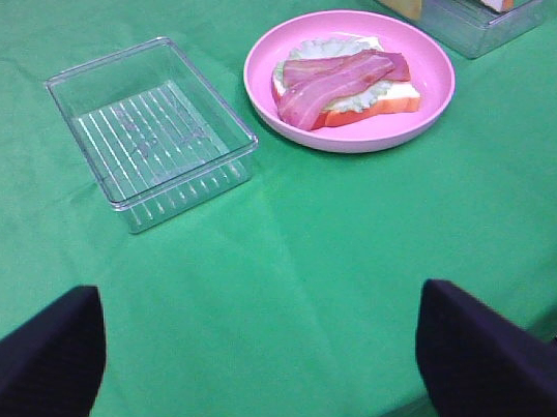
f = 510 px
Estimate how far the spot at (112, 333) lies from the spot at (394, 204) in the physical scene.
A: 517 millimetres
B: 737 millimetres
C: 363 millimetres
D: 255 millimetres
D
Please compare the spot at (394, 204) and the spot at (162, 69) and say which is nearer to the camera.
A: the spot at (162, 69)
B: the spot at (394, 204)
B
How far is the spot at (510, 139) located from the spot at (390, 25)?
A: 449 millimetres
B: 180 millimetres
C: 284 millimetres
B
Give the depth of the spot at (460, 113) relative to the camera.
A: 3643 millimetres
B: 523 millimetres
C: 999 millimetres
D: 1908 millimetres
B
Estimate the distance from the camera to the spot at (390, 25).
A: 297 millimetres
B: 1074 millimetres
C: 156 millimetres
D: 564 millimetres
D
